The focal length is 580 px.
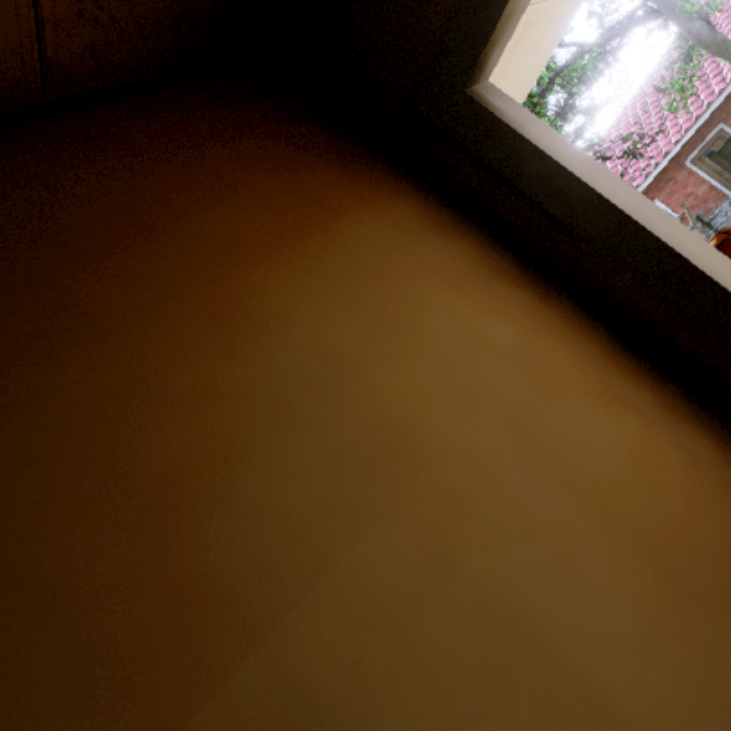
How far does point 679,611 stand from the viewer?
1263mm

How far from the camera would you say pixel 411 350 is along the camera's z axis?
1452mm

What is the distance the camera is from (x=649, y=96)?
28380 mm

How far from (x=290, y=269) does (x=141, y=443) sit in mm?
624

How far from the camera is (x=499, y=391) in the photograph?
1.48 meters

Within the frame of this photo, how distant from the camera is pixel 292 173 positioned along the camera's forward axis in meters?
1.71

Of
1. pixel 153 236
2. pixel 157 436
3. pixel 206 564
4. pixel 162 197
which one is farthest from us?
pixel 162 197

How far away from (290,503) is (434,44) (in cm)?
142

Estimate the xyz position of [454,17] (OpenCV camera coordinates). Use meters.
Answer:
(0.23, -0.94, 1.72)

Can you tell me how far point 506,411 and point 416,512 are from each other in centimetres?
40

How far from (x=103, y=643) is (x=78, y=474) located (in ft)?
0.97

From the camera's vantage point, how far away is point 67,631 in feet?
2.65

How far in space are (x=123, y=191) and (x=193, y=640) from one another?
108 centimetres

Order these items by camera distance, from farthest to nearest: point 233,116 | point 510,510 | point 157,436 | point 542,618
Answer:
point 233,116 → point 510,510 → point 542,618 → point 157,436

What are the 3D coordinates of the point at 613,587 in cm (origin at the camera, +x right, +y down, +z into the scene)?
(52, 48, 124)

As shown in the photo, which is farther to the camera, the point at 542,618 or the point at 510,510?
the point at 510,510

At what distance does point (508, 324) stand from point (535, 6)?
9.49ft

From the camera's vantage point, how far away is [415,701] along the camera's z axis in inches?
37.0

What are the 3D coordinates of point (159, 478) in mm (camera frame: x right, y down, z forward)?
(-382, 209, 1012)

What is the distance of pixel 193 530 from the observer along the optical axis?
3.20 ft

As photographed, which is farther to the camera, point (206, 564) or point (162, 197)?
point (162, 197)

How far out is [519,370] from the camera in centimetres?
155

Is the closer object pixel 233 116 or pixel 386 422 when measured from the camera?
pixel 386 422
